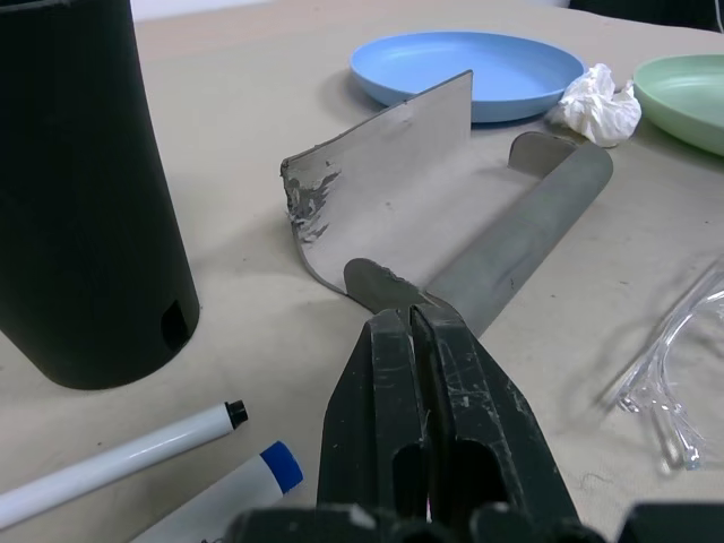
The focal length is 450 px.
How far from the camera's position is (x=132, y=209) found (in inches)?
4.98

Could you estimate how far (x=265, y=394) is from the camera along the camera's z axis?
0.510ft

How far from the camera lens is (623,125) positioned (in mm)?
281

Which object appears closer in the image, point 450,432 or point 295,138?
point 450,432

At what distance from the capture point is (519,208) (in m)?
0.19

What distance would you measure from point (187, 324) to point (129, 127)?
0.08 meters

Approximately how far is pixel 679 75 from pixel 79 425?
0.47 meters

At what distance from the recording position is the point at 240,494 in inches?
4.89

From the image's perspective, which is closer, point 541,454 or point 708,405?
point 541,454

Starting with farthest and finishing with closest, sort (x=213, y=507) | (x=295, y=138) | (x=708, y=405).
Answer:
1. (x=295, y=138)
2. (x=708, y=405)
3. (x=213, y=507)

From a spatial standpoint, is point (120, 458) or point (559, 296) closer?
point (120, 458)

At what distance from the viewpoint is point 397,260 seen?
20.6 centimetres

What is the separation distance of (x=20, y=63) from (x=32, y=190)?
0.03m

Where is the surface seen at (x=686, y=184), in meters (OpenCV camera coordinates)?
(0.188, -0.052, 0.257)

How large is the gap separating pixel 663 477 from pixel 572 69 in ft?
1.05

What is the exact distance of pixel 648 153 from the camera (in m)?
0.29

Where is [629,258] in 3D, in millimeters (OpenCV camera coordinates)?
(126, -7, 209)

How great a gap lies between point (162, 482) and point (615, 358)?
16.2 cm

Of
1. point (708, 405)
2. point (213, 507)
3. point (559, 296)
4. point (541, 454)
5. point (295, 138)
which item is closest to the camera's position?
point (541, 454)

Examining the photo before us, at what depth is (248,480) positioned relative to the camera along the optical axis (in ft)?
0.41

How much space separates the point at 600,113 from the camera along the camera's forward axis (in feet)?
0.94

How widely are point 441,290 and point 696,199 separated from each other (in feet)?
0.62

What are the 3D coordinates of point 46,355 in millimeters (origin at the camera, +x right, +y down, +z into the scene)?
(-101, 26, 142)
